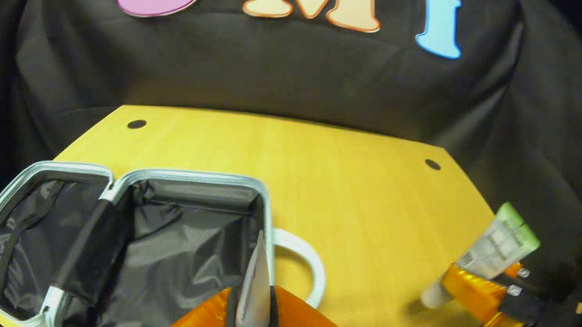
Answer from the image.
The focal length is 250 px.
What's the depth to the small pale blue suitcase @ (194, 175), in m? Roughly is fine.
0.34 m.
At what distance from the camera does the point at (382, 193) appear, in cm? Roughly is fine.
Close to 51 cm.
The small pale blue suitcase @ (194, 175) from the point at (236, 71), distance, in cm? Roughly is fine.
That's roughly 40 cm.
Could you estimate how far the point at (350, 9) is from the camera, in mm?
It's roughly 511 mm from the lens.
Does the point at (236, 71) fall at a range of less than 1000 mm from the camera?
yep
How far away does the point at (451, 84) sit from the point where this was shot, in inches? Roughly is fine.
Roughly 25 in.
